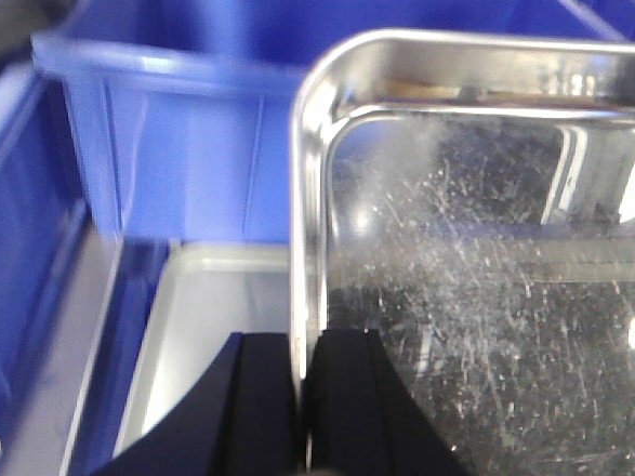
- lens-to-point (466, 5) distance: 25.8 inches.
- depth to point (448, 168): 7.7 inches.
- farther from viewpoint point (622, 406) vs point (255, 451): Point (622, 406).
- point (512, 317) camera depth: 7.2 inches.
